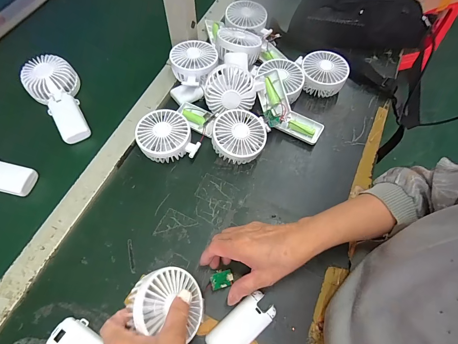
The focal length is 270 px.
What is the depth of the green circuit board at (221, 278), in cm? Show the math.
Endpoints: (210, 282), (233, 275)
Actual size ≈ 3.3 cm
Apparent size = sqrt((233 - 210)^2 + (282 - 275)^2) = 24 px
Depth = focal length * actual size / apparent size = 270 * 3.3 / 24 = 37.1 cm
